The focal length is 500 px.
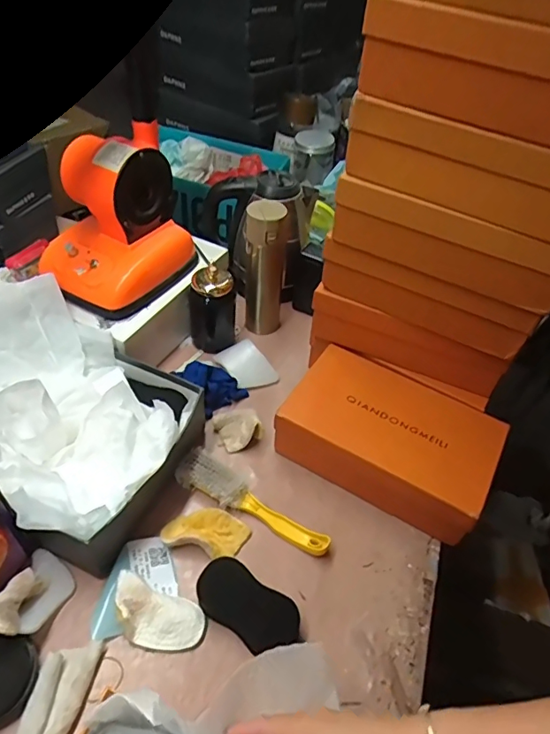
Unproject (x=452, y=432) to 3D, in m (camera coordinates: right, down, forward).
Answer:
(0.242, 0.090, 0.686)

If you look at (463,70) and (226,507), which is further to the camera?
(226,507)

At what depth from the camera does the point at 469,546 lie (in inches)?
40.66

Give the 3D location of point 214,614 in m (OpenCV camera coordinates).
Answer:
(-0.070, 0.286, 0.583)

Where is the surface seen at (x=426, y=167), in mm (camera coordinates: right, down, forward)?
(165, -217, 548)

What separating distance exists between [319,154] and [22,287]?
70.1cm

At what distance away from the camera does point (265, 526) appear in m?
0.672

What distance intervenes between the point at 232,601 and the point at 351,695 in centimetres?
16.1

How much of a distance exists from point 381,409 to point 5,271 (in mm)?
664

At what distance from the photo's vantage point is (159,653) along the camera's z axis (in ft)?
1.849

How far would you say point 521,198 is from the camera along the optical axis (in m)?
0.519

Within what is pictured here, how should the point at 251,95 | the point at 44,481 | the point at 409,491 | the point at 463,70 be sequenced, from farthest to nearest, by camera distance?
the point at 251,95
the point at 409,491
the point at 44,481
the point at 463,70

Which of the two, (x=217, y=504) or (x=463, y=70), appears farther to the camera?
(x=217, y=504)

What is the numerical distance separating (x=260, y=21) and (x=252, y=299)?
594 mm

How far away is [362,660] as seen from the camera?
0.570 meters

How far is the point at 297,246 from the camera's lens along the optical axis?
94.9 cm

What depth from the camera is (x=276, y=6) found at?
1.020m

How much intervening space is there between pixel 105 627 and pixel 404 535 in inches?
15.32

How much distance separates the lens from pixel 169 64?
1.179 meters

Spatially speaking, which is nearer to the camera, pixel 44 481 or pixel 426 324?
pixel 44 481

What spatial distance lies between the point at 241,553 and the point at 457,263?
1.484ft

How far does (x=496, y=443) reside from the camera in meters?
0.681

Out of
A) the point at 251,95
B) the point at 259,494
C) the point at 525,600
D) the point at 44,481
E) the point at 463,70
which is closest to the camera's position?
the point at 463,70
